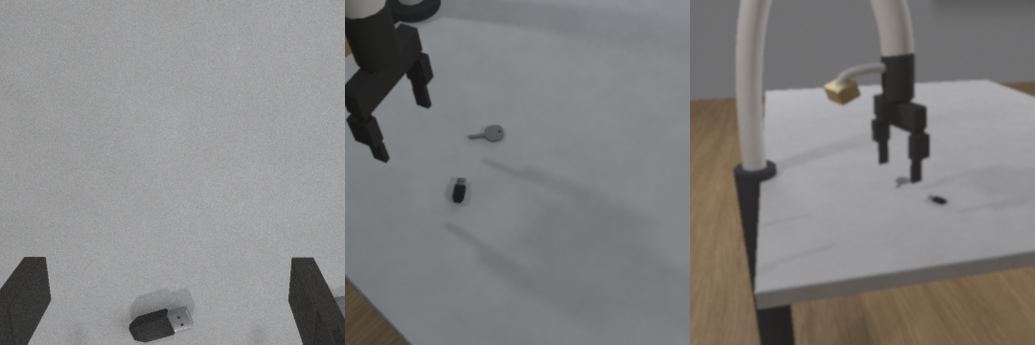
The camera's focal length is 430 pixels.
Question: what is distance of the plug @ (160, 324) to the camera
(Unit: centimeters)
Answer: 24.6 centimetres

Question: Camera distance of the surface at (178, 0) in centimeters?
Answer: 19.1 centimetres

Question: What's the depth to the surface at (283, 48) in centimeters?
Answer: 19.5 centimetres

